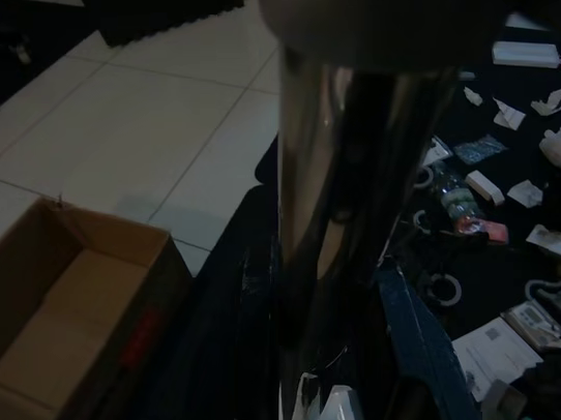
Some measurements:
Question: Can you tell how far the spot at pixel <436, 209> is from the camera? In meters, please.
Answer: ~0.881 m

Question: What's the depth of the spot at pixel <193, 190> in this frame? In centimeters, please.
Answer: ~98.1 cm

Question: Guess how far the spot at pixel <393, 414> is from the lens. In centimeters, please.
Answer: ~6.6 cm

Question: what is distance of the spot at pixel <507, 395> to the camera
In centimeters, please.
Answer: ~65.5 cm

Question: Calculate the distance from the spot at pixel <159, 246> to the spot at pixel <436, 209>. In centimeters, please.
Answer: ~56.1 cm

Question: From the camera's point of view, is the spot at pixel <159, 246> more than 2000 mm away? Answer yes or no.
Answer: no

